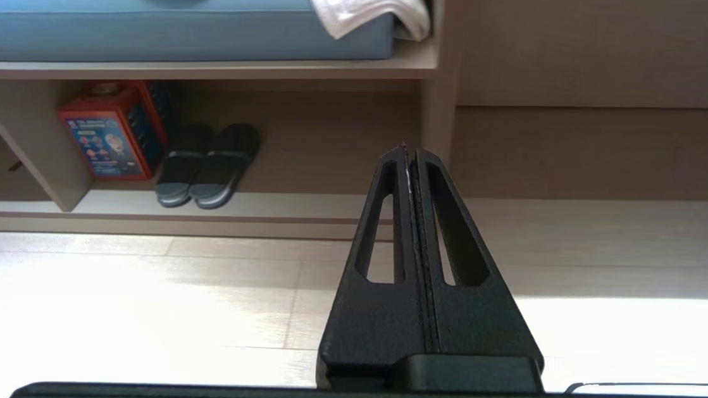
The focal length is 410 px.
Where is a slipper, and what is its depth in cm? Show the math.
Pixel: (235, 145)
Edge pixels: (207, 155), (242, 176)
Span in pixels = sqrt((242 - 207)**2 + (176 - 155)**2) = 41 px
Actual span ~ 10.1 cm
Distance from the camera = focal length * actual span / span in pixels = 410 * 10.1 / 41 = 101.0 cm
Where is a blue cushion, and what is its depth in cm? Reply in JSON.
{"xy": [52, 12], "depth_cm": 63.0}
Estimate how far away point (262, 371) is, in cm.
73.0
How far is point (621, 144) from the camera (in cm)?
112.7
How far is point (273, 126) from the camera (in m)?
1.119
